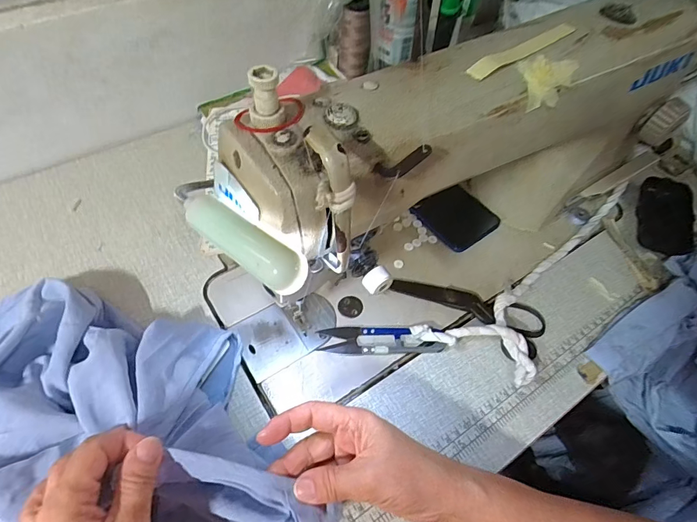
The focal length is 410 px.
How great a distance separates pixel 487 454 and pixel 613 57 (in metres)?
0.322

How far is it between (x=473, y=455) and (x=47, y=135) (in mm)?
560

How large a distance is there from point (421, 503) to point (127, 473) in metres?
0.183

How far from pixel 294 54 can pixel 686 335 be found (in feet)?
1.904

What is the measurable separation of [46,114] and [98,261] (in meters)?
0.183

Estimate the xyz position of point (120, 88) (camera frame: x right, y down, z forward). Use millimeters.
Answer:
(-265, -200, 480)

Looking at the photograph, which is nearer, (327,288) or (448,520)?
(448,520)

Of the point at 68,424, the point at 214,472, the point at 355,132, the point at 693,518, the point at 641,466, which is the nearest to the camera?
the point at 355,132

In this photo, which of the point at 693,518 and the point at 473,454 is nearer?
the point at 473,454

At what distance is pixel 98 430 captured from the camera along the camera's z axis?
0.296m

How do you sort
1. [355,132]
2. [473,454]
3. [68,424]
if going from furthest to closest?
[473,454] → [68,424] → [355,132]

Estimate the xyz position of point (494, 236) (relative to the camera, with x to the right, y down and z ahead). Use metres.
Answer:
(0.168, -0.028, 0.476)

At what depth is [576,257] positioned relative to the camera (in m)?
0.456

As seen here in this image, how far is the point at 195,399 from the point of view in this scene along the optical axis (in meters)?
0.322

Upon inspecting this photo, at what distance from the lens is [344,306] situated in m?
0.414

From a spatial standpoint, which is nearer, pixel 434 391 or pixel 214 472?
pixel 214 472

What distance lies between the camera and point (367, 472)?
0.266 metres

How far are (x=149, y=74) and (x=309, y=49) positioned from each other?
0.220 meters

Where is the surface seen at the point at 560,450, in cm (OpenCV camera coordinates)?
(28.8, 25.8, 56.2)

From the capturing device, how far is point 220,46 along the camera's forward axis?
1.722 feet

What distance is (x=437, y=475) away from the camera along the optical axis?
27.1 cm

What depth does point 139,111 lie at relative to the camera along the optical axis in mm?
512

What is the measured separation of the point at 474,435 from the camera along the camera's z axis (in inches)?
13.79
